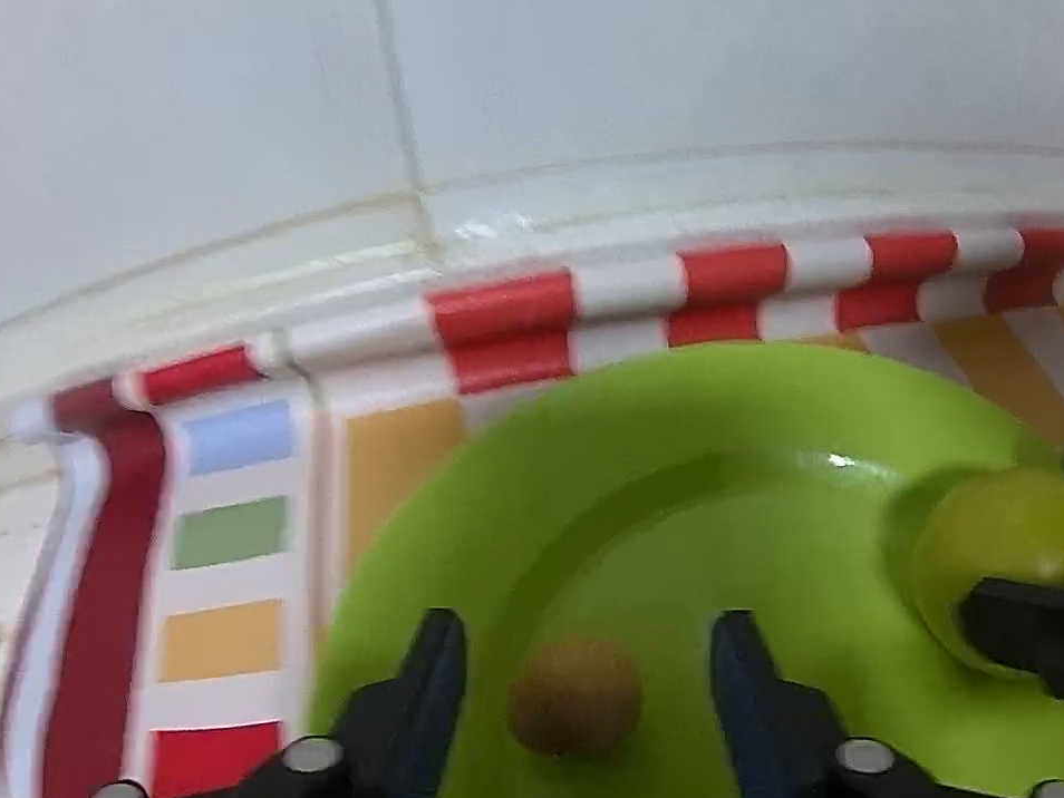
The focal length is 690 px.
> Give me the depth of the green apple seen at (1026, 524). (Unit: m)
approx. 0.120 meters
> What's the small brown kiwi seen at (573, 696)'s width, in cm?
approx. 2.7 centimeters
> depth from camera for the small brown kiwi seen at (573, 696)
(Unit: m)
approx. 0.129 meters
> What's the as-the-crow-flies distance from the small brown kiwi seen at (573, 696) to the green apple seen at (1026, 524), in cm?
approx. 9.9 centimeters
